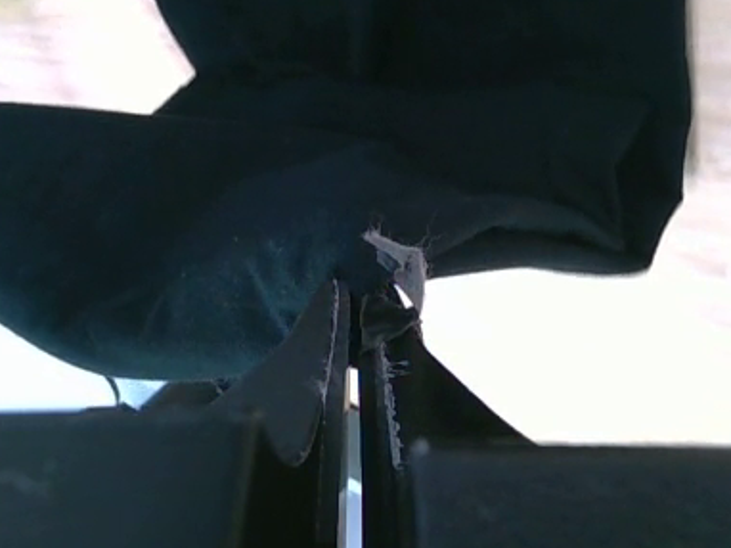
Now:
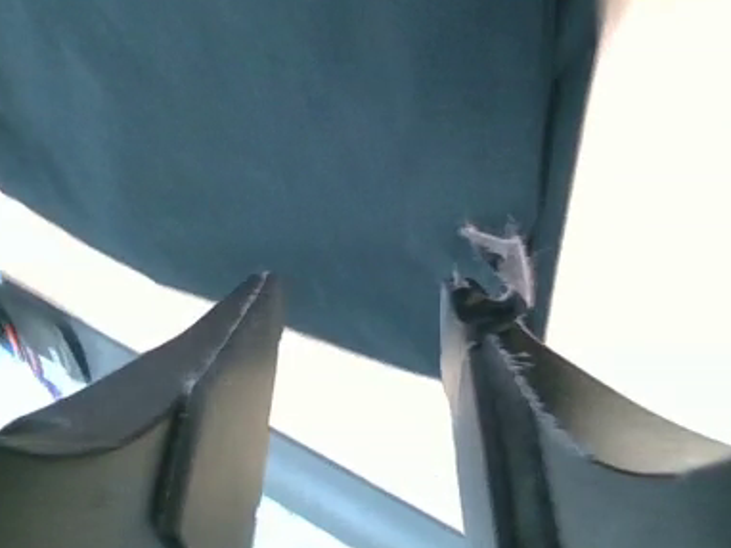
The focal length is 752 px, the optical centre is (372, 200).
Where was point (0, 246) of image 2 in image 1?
hidden
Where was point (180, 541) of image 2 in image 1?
on the gripper
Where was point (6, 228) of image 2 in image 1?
hidden
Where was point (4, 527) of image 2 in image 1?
on the gripper
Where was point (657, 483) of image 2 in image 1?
on the gripper
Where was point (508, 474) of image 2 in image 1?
on the gripper
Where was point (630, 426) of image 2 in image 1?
on the gripper
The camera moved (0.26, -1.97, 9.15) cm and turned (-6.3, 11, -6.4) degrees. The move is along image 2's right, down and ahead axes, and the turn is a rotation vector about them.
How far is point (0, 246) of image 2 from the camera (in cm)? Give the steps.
In image 1: hidden, so can't triangulate
Estimated depth ≈ 48.9 cm
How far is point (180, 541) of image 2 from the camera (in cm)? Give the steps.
In image 1: it moves with the camera, so can't triangulate
Estimated depth ≈ 7.2 cm
